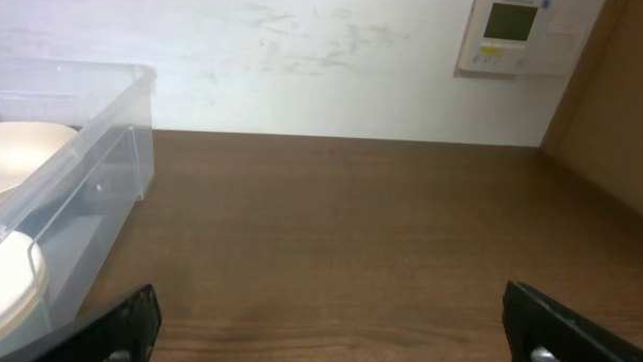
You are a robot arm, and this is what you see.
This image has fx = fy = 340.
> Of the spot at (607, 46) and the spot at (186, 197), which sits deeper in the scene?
The spot at (607, 46)
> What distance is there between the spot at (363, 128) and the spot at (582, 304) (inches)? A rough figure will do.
About 16 inches
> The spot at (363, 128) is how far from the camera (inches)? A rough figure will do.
About 25 inches
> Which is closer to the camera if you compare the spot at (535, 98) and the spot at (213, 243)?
The spot at (213, 243)
